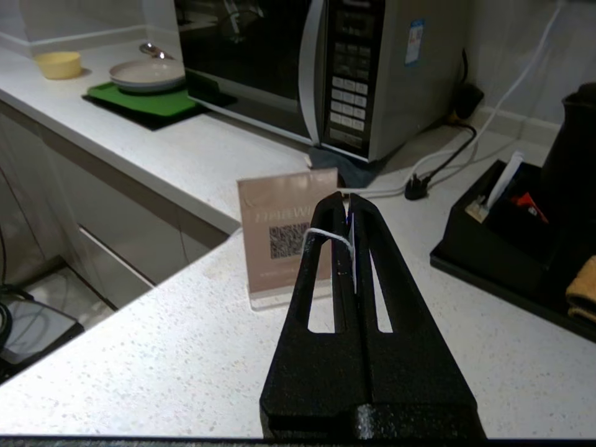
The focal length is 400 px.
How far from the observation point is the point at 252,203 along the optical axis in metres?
0.403

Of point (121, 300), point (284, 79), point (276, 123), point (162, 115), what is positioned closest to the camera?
point (284, 79)

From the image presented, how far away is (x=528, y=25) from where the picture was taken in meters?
0.732

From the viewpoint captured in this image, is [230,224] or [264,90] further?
[264,90]

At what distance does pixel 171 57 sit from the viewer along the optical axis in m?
1.265

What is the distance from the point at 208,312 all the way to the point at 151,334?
0.063 m

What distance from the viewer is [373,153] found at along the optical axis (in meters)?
0.659

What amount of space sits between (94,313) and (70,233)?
323 mm

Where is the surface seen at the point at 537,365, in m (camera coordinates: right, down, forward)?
(0.245, 0.145, 0.401)

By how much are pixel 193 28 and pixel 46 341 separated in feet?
3.069

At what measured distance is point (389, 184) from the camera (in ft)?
2.220

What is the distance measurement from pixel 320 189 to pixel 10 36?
55.58 inches

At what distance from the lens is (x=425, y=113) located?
2.566 ft

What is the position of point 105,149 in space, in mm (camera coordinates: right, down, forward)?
(-378, -144, 811)

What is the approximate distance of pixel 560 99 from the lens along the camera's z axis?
0.756m

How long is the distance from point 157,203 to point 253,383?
20.41 inches

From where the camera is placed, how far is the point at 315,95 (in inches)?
25.65

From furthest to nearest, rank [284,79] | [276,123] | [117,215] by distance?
1. [117,215]
2. [276,123]
3. [284,79]

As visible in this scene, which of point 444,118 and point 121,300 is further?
point 121,300

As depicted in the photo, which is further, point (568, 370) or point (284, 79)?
point (284, 79)

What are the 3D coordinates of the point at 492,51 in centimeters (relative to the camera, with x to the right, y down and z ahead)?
(38.5, -34.1, 79.2)

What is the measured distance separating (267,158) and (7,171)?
1140mm

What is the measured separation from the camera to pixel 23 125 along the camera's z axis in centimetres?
115.9
